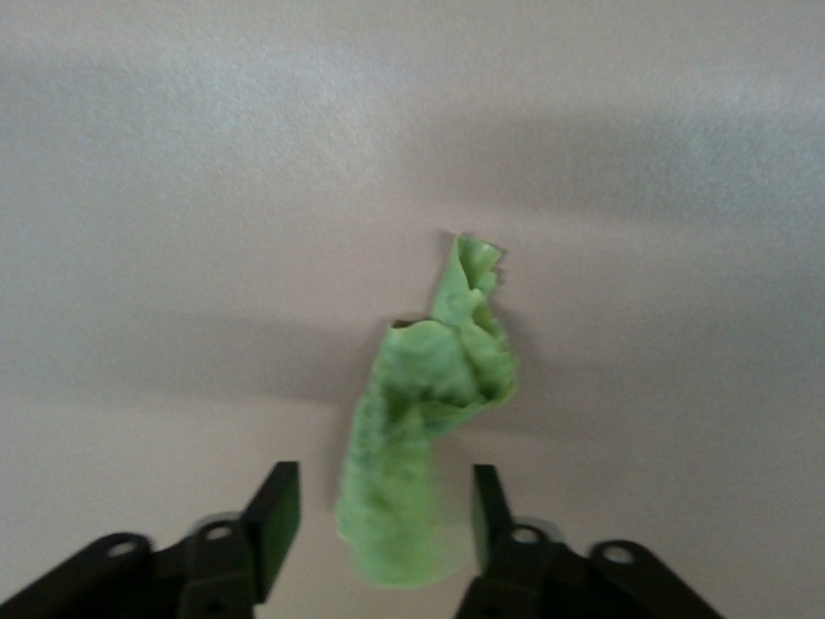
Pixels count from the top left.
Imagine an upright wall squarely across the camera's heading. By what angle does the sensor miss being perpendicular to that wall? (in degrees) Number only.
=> 20
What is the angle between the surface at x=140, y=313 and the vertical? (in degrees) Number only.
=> 90
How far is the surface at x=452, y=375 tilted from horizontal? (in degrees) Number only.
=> 3
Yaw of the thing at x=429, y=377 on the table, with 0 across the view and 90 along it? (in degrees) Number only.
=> 77
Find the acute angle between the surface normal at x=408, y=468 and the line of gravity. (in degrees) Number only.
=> 20
